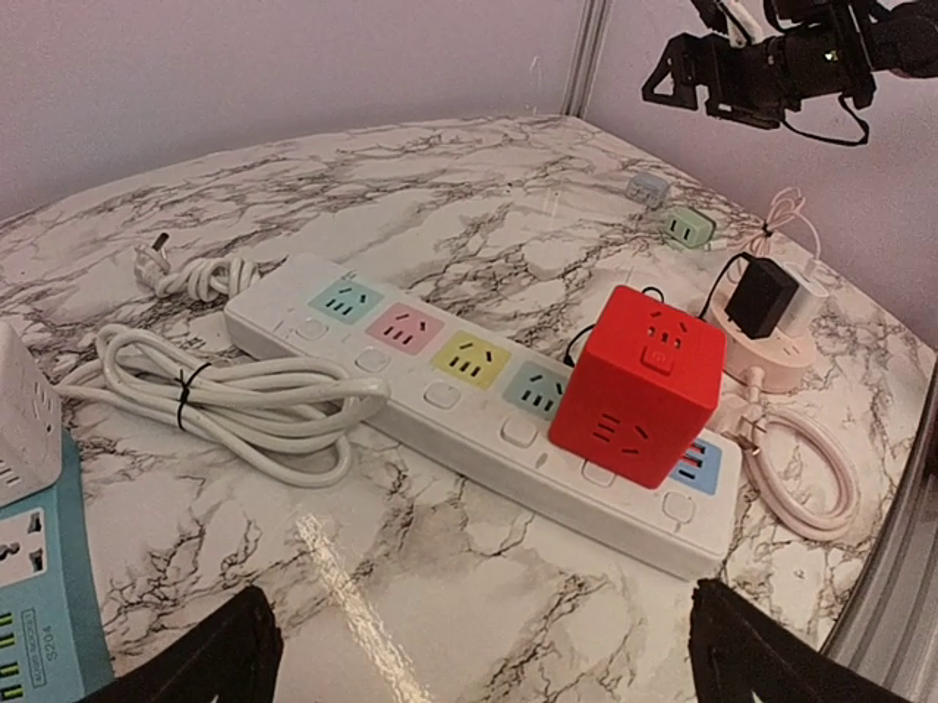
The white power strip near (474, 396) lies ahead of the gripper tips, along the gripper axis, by 15.2 cm.
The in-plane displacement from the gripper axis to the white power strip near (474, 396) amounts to 0.3 cm to the left and 3.0 cm down.
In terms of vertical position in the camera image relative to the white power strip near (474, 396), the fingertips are further down.
